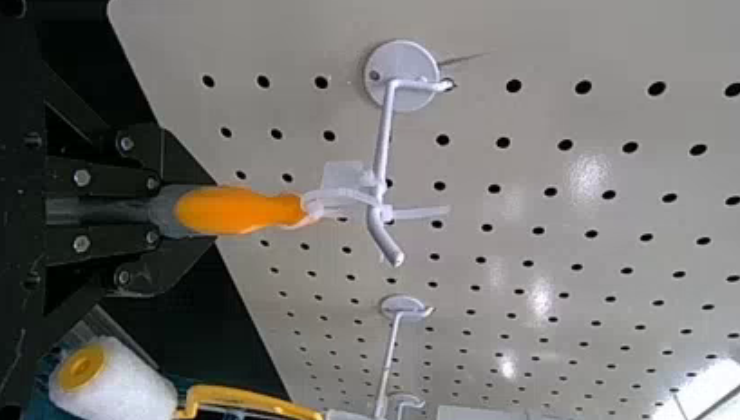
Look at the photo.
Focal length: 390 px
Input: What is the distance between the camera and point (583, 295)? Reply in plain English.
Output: It's 10.0 in away.
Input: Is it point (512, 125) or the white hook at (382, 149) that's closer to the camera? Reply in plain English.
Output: I'd say the white hook at (382, 149).
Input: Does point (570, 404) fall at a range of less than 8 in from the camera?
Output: no
